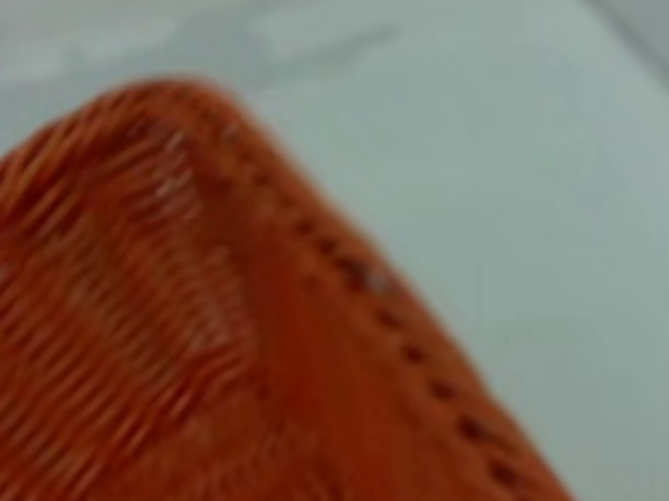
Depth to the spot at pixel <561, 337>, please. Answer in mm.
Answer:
425 millimeters
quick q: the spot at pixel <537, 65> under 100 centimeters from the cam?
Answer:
yes
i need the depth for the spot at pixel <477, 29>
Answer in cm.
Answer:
59.6 centimeters
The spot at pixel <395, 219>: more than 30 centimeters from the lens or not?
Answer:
yes
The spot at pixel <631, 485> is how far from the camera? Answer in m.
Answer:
0.370 meters
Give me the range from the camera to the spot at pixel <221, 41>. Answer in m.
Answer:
0.622 meters
